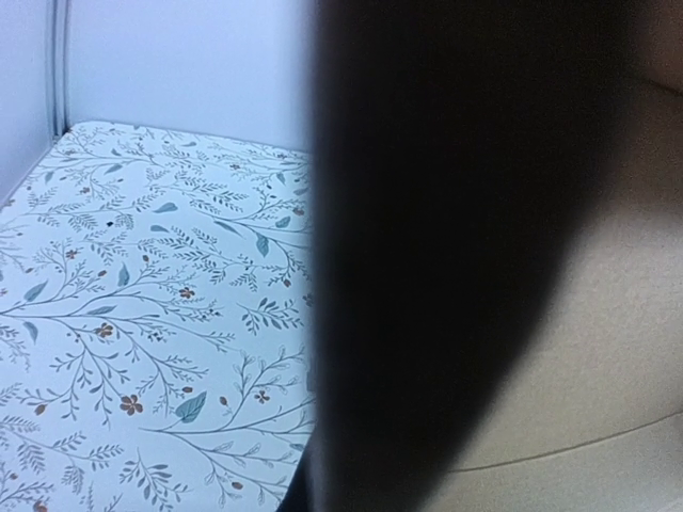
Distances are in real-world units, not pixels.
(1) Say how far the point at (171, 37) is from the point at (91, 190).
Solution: The point at (91, 190) lies at a distance from the point at (171, 37) of about 25.9 cm.
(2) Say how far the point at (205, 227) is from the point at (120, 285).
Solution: The point at (120, 285) lies at a distance from the point at (205, 227) of about 12.8 cm.
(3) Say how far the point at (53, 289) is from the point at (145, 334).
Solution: The point at (145, 334) lies at a distance from the point at (53, 289) of about 11.1 cm.
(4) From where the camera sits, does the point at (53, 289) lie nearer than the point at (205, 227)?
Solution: Yes.
